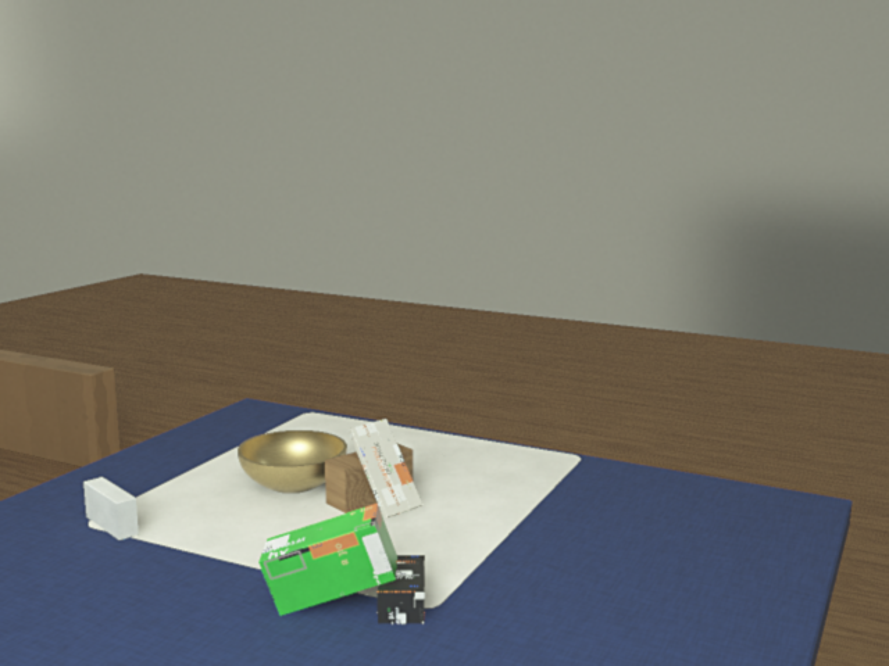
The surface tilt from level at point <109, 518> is 90 degrees.
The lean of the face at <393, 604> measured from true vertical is 0 degrees.
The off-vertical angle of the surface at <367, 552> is 0 degrees.
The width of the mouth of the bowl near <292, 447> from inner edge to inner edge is 0.107 m.
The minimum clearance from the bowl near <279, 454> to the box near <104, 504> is 0.123 m.
